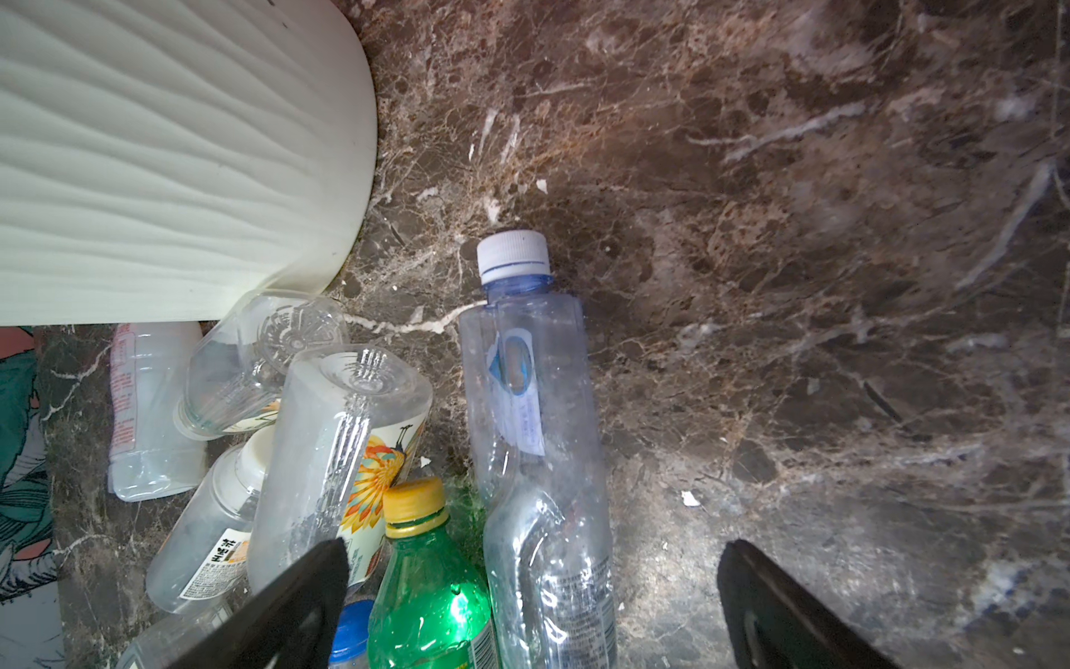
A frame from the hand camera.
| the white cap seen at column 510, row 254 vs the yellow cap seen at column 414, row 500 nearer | the white cap |
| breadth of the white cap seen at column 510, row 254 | 0.018m |
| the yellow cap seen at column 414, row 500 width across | 0.029m |
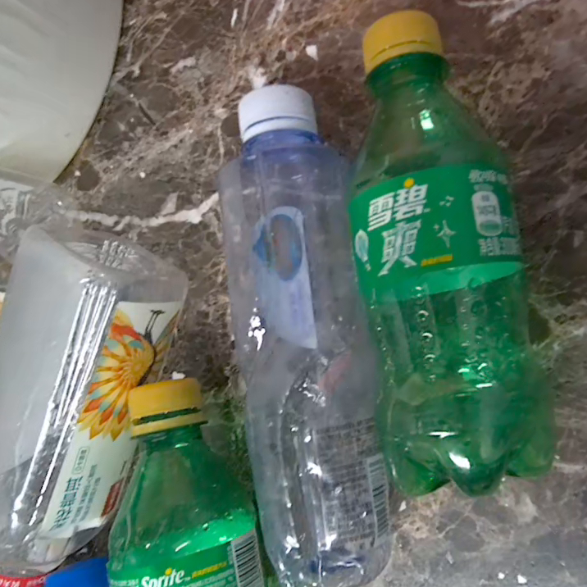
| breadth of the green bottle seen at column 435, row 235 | 0.055m |
